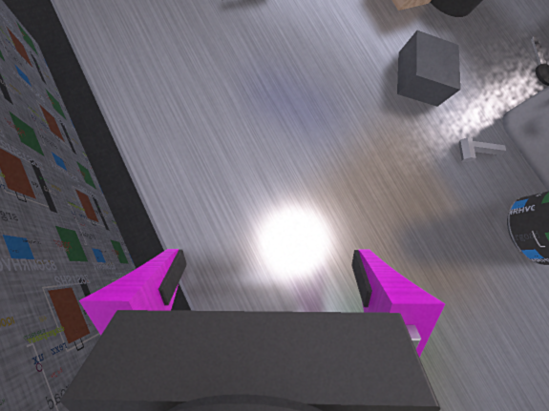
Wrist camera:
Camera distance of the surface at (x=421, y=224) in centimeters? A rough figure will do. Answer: 18 cm
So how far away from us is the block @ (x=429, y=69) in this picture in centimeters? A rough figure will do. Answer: 19 cm
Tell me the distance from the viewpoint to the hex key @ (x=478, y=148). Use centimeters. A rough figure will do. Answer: 20 cm
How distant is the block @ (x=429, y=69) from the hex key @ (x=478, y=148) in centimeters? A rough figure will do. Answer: 7 cm
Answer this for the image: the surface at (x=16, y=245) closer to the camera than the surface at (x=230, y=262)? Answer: No
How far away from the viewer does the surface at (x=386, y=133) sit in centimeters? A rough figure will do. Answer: 19 cm
